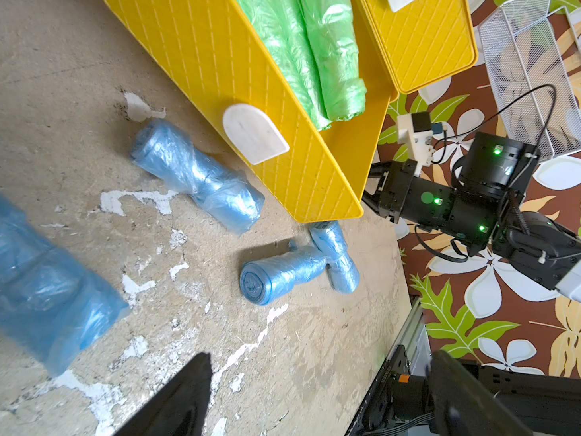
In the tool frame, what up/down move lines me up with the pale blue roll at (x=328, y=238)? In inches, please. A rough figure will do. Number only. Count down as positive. 4
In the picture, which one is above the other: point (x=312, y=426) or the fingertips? The fingertips
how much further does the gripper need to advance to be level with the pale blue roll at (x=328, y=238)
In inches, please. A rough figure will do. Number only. 9
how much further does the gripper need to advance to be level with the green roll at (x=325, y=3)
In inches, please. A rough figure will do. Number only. 7
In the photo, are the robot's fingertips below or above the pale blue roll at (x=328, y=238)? Below
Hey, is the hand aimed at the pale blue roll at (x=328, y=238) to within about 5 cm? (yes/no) No
